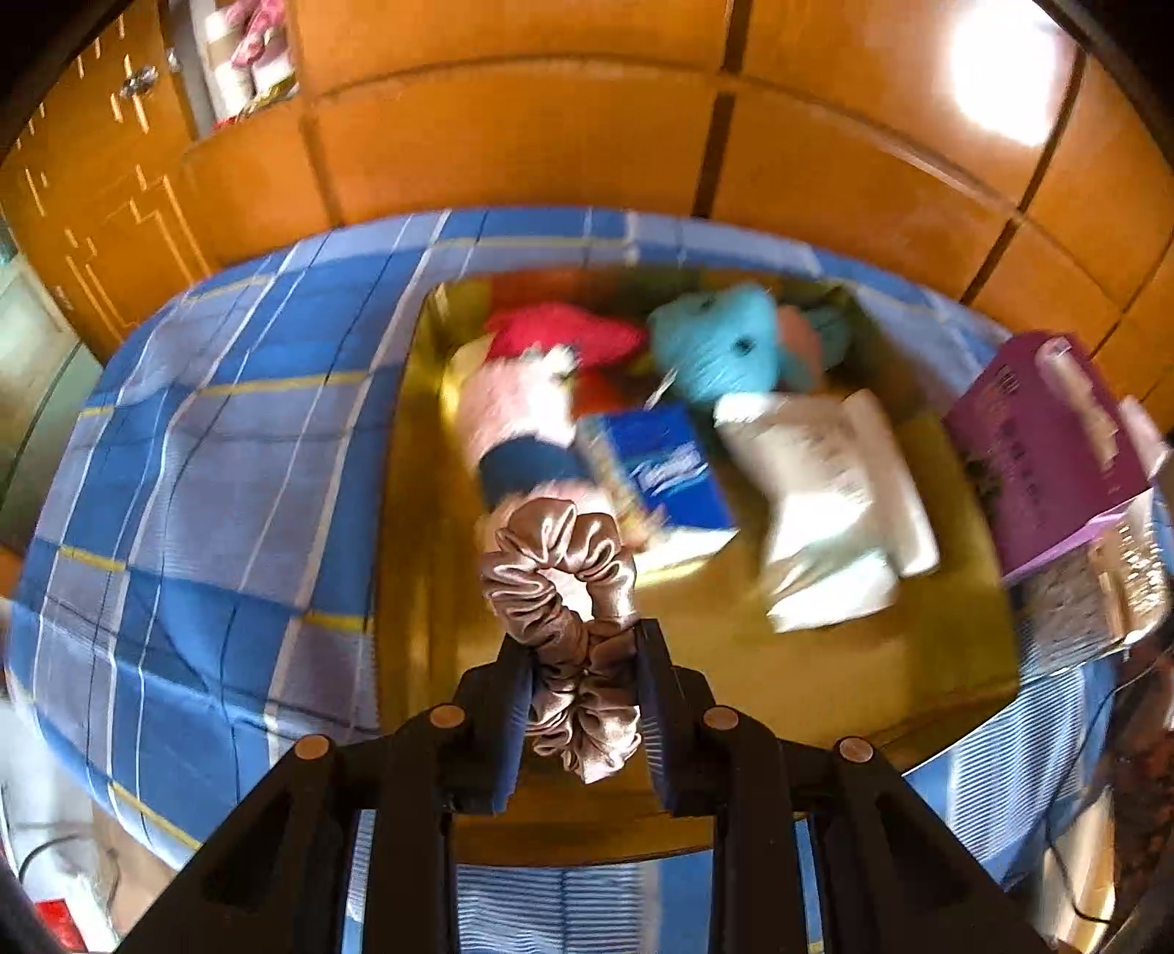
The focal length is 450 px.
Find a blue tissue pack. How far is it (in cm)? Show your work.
Location: (646, 455)
Endpoints: (624, 410), (690, 560)
Apparent size = sqrt((690 - 624)^2 + (560 - 410)^2) = 164 px
True size: about 7.5 cm
Depth = focal length * true size / apparent size = 450 * 7.5 / 164 = 20.6 cm
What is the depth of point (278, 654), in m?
0.168
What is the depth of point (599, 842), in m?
0.117
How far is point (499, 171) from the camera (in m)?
0.337
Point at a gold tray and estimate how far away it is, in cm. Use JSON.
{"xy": [910, 677], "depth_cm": 17.7}
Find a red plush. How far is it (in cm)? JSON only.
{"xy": [601, 343], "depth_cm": 23.7}
